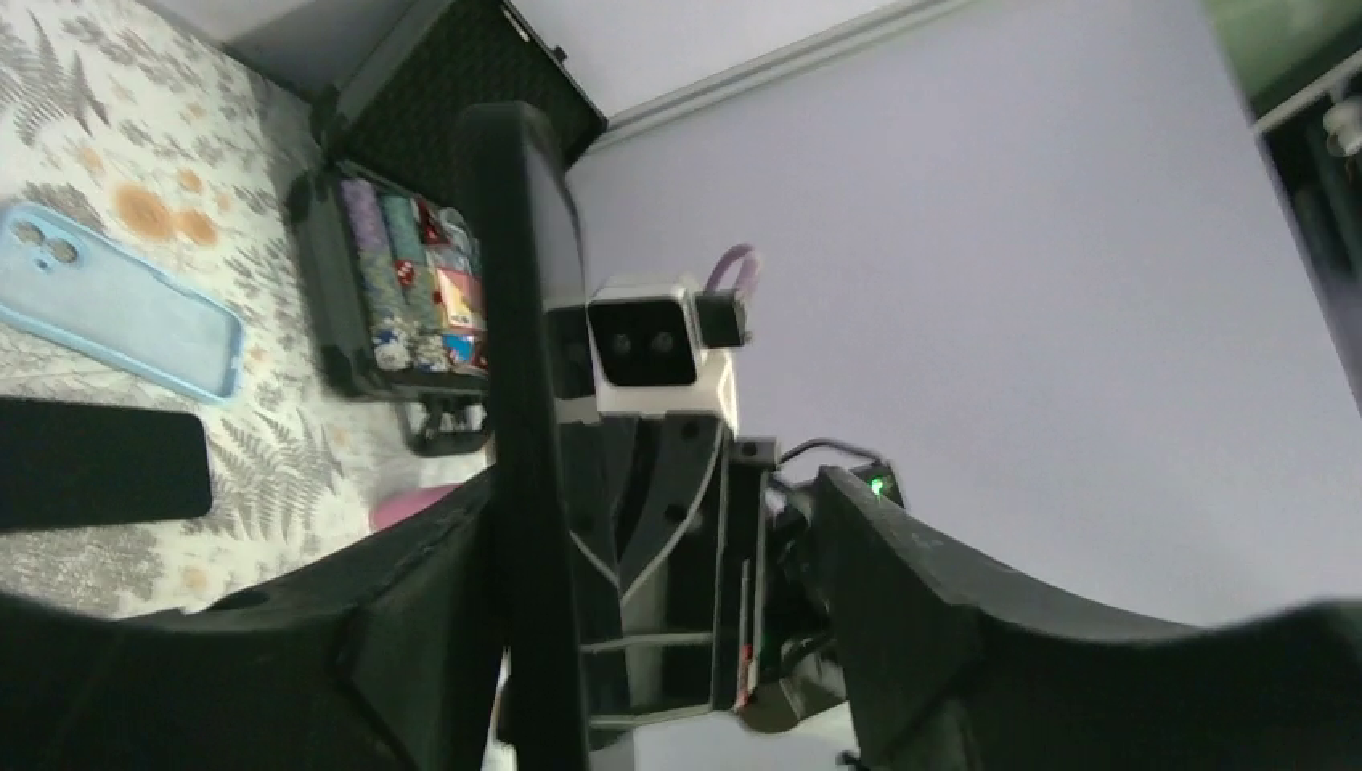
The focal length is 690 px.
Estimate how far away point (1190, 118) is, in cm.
78.5
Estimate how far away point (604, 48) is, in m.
0.777
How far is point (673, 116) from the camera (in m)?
0.928
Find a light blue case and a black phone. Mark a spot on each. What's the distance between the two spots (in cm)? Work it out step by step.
Light blue case: pixel (87, 296), depth: about 41.5 cm
Black phone: pixel (101, 465), depth: about 39.1 cm
Offset in the image plane: about 10.4 cm
Depth offset = 41.5 - 39.1 = 2.4 cm
Straight-line distance = sqrt(offset in the image plane^2 + depth offset^2) = sqrt(10.4^2 + 2.4^2) = 10.7 cm
